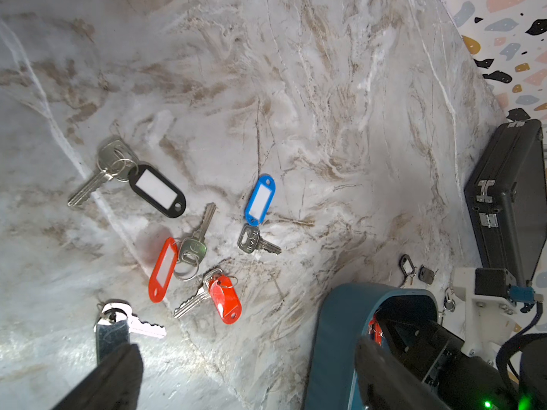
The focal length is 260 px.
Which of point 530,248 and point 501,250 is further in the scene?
point 530,248

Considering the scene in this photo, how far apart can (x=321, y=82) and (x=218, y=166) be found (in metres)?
0.151

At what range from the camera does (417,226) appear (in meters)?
0.438

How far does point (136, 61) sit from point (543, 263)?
958 millimetres

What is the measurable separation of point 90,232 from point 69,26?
0.411ft

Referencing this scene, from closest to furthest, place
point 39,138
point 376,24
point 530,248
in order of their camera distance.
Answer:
point 39,138 → point 376,24 → point 530,248

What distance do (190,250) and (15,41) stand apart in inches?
6.55

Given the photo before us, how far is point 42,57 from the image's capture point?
14.8 cm

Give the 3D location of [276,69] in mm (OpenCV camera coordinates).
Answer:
(2, -121, 253)

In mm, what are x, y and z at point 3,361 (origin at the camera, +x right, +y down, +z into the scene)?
(-169, 91, 146)

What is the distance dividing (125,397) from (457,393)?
0.304 meters

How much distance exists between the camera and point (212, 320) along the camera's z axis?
231 millimetres

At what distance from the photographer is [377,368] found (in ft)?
0.268

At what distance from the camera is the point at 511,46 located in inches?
20.45

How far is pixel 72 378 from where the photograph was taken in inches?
6.65

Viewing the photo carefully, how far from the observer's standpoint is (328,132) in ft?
0.992

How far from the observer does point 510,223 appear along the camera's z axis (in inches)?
20.28

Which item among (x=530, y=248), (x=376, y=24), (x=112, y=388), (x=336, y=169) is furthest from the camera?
(x=530, y=248)

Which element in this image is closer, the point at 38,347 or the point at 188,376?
the point at 38,347

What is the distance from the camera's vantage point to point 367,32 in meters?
0.329

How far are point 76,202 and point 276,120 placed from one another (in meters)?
0.180

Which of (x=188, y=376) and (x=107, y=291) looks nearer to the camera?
(x=107, y=291)

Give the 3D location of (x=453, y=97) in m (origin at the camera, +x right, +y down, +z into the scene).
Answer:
(0.300, -0.170, 0.475)
